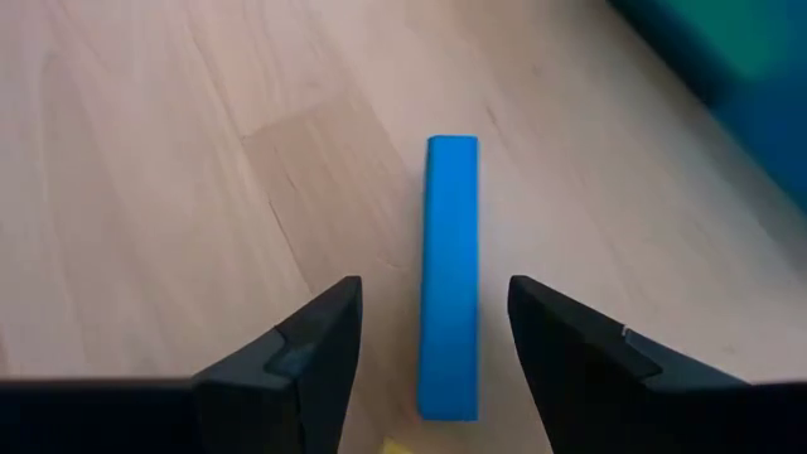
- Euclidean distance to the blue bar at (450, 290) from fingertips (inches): 0.2
